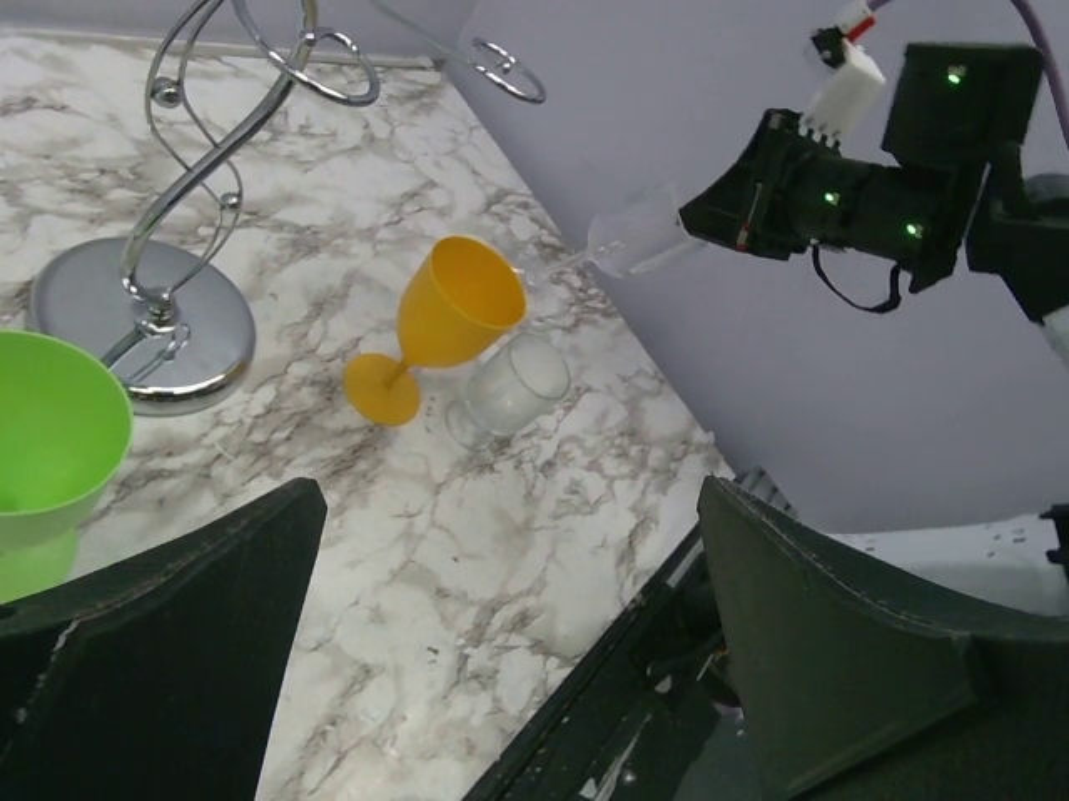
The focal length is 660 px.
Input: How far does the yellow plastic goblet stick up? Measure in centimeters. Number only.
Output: 16.5
